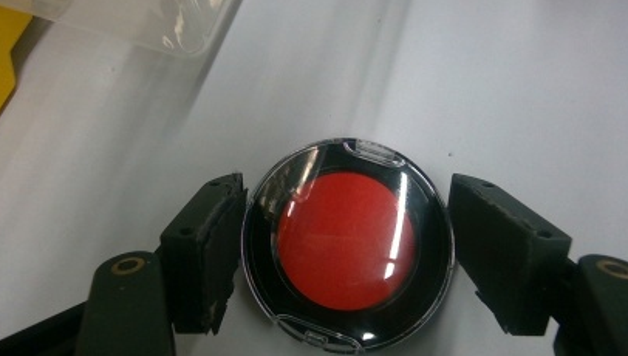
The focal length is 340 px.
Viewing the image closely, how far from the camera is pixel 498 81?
0.12 metres

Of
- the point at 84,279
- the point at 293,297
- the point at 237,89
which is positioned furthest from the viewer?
the point at 237,89

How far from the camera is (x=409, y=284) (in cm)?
8.3

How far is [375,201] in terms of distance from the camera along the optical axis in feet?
0.29

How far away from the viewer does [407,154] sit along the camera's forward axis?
0.12m

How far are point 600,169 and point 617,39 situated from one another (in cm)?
5.7

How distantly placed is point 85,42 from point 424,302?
15.1cm

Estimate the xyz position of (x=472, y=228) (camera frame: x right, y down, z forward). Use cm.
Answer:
(3.9, 1.2, 8.2)

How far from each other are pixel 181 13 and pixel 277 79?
5.1cm

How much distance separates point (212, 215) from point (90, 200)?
65 mm

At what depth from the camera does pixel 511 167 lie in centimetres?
11.5

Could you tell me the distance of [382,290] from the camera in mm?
83

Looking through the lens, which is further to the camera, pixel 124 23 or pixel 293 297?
pixel 124 23

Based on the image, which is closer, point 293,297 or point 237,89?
point 293,297

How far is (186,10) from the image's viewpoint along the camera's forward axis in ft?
0.45

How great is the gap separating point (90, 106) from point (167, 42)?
37 millimetres

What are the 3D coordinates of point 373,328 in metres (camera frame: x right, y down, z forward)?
(0.014, 0.036, 0.080)

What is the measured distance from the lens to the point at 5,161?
0.379 feet

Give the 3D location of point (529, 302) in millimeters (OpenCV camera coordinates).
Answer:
(42, 25, 65)

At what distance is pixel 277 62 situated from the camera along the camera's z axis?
0.13 m

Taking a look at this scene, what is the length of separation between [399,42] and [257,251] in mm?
97

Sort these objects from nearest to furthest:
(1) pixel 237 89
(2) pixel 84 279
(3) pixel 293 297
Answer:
(3) pixel 293 297
(2) pixel 84 279
(1) pixel 237 89

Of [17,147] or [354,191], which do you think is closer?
[354,191]
